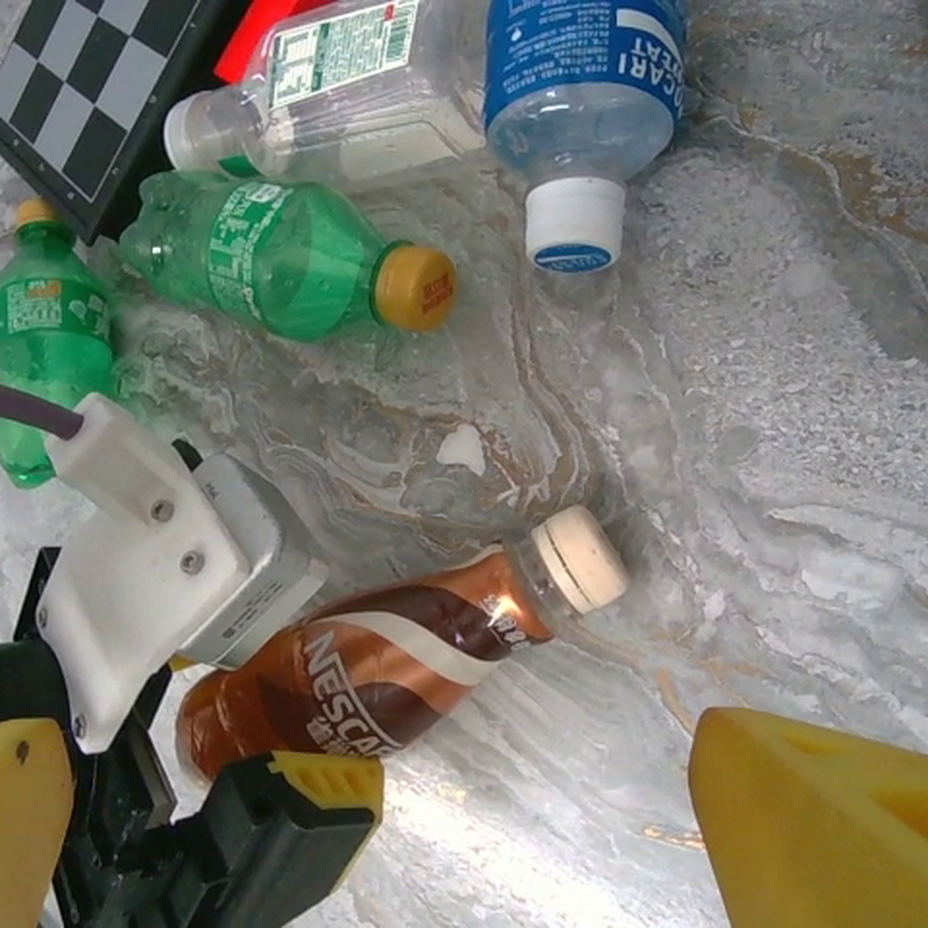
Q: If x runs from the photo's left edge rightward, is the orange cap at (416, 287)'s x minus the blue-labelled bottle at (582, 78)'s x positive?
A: No.
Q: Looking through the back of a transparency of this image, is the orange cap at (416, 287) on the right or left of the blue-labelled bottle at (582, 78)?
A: Right.
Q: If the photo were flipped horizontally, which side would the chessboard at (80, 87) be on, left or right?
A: Right.
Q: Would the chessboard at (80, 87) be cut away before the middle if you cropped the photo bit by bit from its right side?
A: No.
